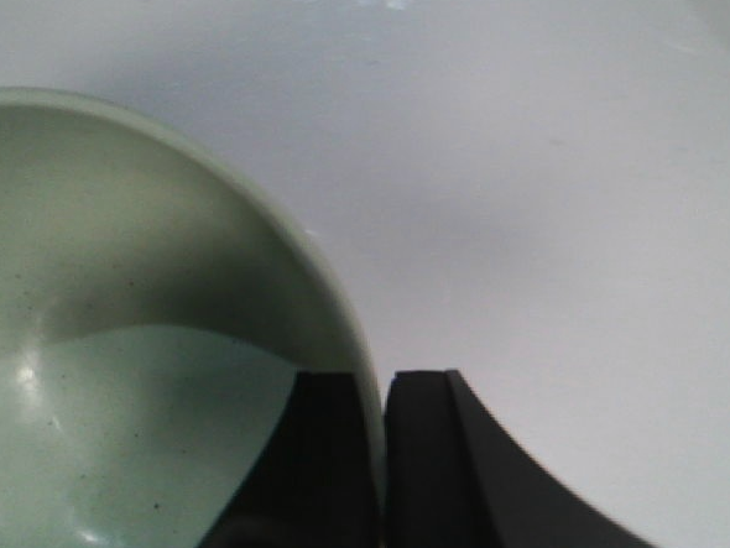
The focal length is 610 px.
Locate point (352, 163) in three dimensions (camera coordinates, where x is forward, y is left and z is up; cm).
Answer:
(23.4, 0.5, 4.3)

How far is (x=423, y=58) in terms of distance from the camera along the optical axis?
234 mm

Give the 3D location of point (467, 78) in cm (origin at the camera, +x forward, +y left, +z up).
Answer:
(23.3, -3.9, 7.5)

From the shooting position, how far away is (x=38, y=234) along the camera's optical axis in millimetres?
149

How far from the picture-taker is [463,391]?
106 millimetres

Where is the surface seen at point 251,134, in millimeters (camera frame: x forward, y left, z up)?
(236, 44, 55)

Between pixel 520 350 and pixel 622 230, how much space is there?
0.059 m

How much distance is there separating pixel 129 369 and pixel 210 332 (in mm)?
23

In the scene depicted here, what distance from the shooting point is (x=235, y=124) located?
0.237 meters

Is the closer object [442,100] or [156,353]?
[156,353]

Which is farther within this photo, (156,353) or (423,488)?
(156,353)

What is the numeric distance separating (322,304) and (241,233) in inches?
2.78

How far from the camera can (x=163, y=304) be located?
0.160 metres

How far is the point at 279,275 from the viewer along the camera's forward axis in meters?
0.157

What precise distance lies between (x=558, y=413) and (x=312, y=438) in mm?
158

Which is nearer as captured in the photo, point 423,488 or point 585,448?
point 423,488

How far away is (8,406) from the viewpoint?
0.511 feet

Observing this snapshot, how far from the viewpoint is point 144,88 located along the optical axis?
0.239 m

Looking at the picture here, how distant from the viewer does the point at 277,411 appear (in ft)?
0.519

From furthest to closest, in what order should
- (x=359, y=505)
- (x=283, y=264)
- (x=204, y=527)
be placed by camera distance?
(x=283, y=264) → (x=204, y=527) → (x=359, y=505)

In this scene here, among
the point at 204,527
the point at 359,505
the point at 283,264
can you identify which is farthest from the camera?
the point at 283,264

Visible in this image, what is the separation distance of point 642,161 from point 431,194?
80mm
